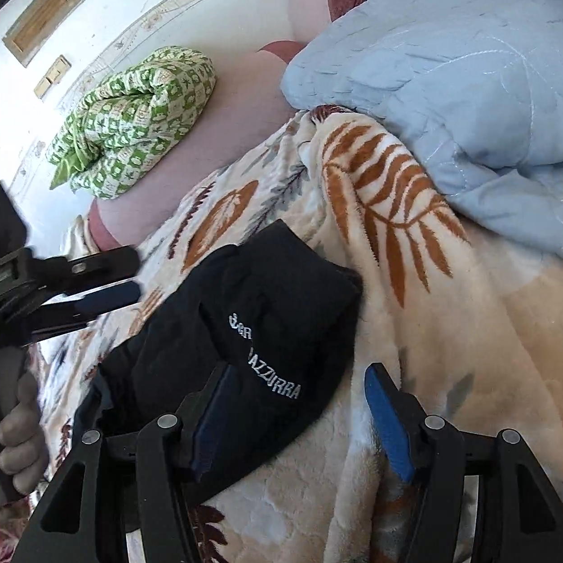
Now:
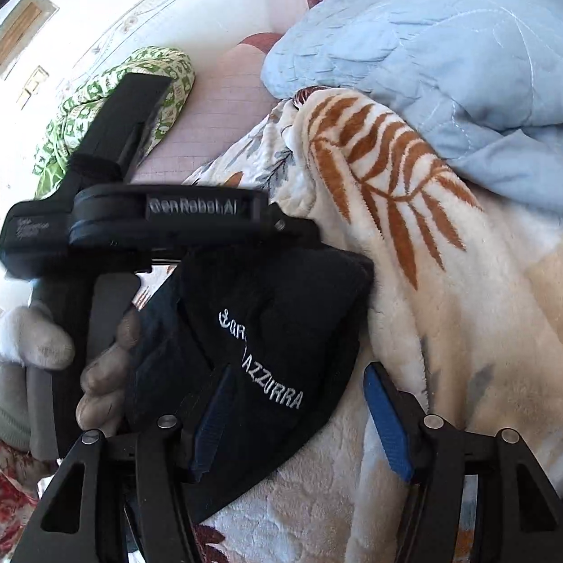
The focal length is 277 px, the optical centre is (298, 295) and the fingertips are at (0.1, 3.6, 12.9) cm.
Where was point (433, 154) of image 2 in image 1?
[433, 190]
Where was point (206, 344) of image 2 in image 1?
[227, 341]
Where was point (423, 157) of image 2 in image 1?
[424, 191]
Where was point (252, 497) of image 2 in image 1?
[252, 480]
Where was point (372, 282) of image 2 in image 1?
[360, 295]
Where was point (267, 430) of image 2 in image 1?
[267, 421]
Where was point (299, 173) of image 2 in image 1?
[312, 189]
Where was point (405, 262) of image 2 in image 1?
[396, 282]
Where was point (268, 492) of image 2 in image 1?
[267, 475]
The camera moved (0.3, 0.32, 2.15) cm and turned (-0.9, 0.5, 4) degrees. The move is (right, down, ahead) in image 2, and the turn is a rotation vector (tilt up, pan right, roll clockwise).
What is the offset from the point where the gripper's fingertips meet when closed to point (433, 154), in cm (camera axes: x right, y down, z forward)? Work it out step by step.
Same point in image 1: (433, 190)
Lens distortion: too large to triangulate
Depth by eye ≈ 11.6 cm
Right of the camera ≈ 6.9 cm
Down from the camera ≈ -7.2 cm
Offset = (right, down, depth) - fingertips = (6.9, -7.2, 11.6) - (0.1, 3.6, 12.9) = (6.8, -10.8, -1.3) cm
Would the fingertips close on that exact spot? no
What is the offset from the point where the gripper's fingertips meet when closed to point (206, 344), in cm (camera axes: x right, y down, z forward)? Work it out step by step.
Same point in image 1: (227, 341)
Lens distortion: too large to triangulate
Depth by eye ≈ 14.2 cm
Right of the camera ≈ -5.0 cm
Down from the camera ≈ 2.7 cm
Offset = (right, down, depth) - fingertips = (-5.0, 2.7, 14.2) - (0.1, 3.6, 12.9) = (-5.1, -0.9, 1.3) cm
Would the fingertips close on that exact spot? no
